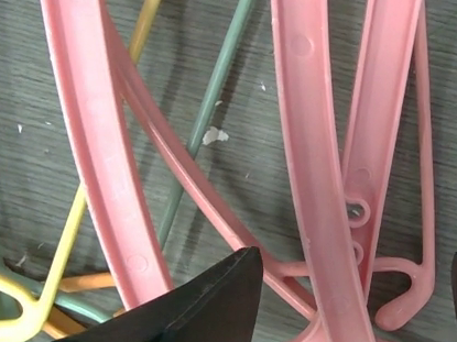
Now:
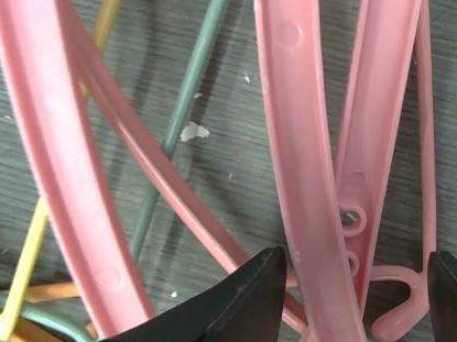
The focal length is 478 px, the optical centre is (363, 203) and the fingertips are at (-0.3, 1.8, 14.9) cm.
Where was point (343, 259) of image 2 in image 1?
[349, 249]
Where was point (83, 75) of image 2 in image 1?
[122, 86]
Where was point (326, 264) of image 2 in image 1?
[333, 254]
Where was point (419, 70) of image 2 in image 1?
[417, 79]
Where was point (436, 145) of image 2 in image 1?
[434, 147]
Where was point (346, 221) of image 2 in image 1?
[352, 216]
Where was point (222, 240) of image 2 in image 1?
[241, 233]
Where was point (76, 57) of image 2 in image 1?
[117, 71]
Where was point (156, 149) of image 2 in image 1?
[182, 150]
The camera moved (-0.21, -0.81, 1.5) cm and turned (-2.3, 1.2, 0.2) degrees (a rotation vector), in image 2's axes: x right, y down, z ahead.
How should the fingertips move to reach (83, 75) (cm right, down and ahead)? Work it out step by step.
Same point in image 1: (122, 86)
Lens distortion: small
Without the rotation = (122, 86) rotated by (2.3, -1.2, -0.2) degrees = (106, 65)
Parallax in x = 106 - 83 = 23 px
Pixels from centre = 106 - 363 = -257 px
Depth = (focal length × move right - pixels from centre × move ahead) / parallax = (478 × (-0.21) - (-257) × 1.5) / 23 = (-100.38 - (-385.5)) / 23 = 285.12 / 23 = 12.4 cm
Right of the camera = (x - centre x) × depth / focal length = (83 - 363) × 12.4 / 478 = -7.3 cm
Down from the camera = (y - centre y) × depth / focal length = (75 - 203) × 12.4 / 478 = -3.3 cm
Offset = (right, down, depth) - fingertips = (-7.3, -3.3, 12.4) - (-0.3, 1.8, 14.9) = (-7.0, -5.1, -2.5) cm
Between the fingers? no
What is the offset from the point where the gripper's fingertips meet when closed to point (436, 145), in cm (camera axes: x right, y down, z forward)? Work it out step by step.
Same point in image 1: (434, 147)
Lens distortion: small
Without the rotation = (434, 147) rotated by (2.3, -1.2, -0.2) degrees = (424, 127)
Parallax in y = 127 - 145 = -18 px
Pixels from centre = 127 - 203 = -76 px
Depth = (focal length × move down - pixels from centre × move ahead) / parallax = (478 × (-0.81) - (-76) × 1.5) / (-18) = (-387.18 - (-114)) / (-18) = -273.18 / (-18) = 15.2 cm
Right of the camera = (x - centre x) × depth / focal length = (436 - 363) × 15.2 / 478 = 2.3 cm
Down from the camera = (y - centre y) × depth / focal length = (145 - 203) × 15.2 / 478 = -1.8 cm
Offset = (right, down, depth) - fingertips = (2.3, -1.8, 15.2) - (-0.3, 1.8, 14.9) = (2.6, -3.6, 0.3) cm
Between the fingers? no
